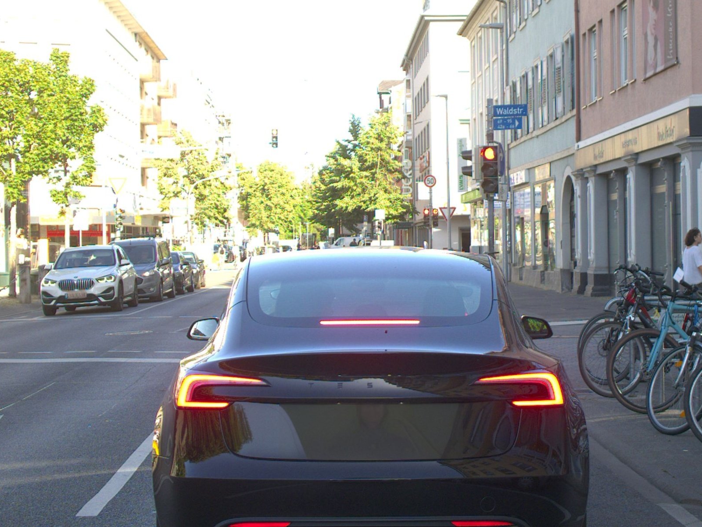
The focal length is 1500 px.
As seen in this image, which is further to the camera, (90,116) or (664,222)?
(90,116)

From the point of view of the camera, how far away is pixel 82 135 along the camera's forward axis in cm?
5254

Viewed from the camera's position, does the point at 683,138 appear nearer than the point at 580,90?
Yes

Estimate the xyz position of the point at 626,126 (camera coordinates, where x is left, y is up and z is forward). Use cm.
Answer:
(-639, 315, 3486)

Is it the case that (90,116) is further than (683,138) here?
Yes

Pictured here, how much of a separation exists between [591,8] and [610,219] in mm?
5888

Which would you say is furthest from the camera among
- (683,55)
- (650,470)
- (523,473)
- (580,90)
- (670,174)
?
(580,90)

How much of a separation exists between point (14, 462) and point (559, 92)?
3642 cm

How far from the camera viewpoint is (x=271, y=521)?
18.8 ft

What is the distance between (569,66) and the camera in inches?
1687

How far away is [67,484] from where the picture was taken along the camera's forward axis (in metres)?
9.41

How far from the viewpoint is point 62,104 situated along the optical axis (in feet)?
146

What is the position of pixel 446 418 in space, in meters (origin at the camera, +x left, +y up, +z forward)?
(-0.36, -0.58, 5.68)

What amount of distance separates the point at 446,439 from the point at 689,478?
13.6ft

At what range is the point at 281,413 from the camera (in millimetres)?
5707

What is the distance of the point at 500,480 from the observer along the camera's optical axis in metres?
5.66

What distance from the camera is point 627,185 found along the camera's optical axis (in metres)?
37.2

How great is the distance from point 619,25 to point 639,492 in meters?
27.7

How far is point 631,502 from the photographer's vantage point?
8667 mm

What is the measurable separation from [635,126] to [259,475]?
28525mm

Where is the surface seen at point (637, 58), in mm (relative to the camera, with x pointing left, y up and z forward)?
(-6510, 4621, 34087)

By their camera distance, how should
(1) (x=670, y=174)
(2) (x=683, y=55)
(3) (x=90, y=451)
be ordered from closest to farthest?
(3) (x=90, y=451) → (2) (x=683, y=55) → (1) (x=670, y=174)

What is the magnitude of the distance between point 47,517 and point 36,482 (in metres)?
1.23
